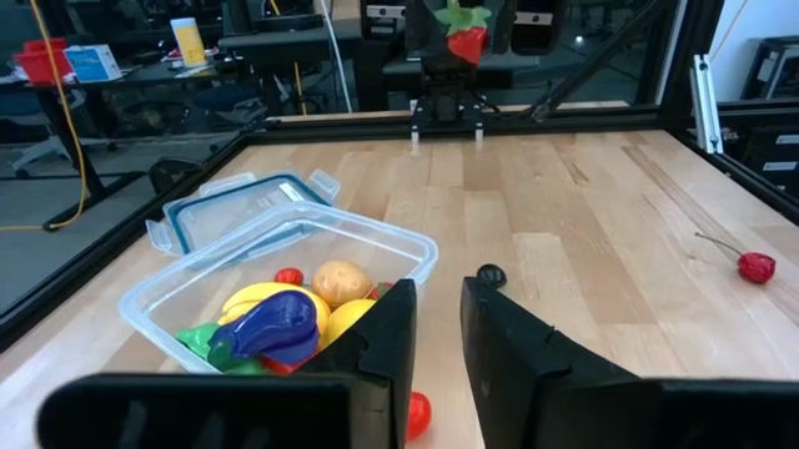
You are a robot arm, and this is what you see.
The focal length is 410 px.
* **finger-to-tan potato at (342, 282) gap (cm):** 22.0
